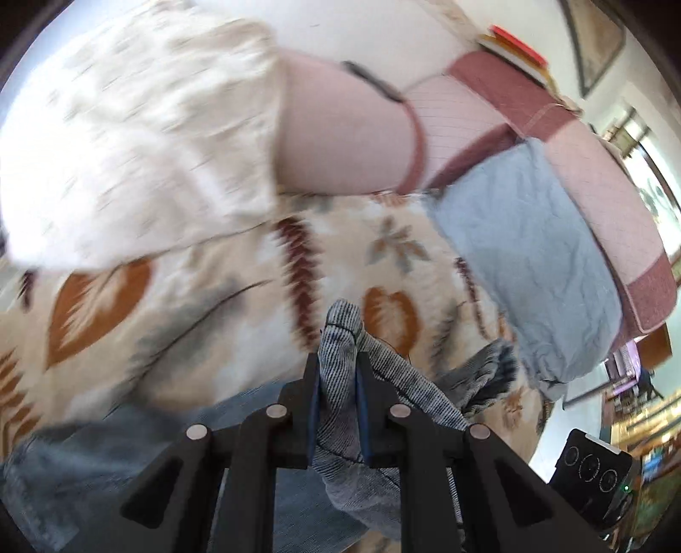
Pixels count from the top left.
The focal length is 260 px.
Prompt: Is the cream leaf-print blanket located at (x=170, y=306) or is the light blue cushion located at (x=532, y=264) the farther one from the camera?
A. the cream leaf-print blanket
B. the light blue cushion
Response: B

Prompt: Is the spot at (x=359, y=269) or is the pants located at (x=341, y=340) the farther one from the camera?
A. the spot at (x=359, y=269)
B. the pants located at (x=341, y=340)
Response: A

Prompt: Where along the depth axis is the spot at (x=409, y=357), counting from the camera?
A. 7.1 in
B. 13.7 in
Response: B

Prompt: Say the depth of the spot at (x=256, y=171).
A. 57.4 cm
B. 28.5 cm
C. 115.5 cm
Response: B

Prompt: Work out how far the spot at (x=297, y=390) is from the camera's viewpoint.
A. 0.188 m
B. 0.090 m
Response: B

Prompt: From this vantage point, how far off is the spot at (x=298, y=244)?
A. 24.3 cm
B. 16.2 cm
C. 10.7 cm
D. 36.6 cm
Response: D

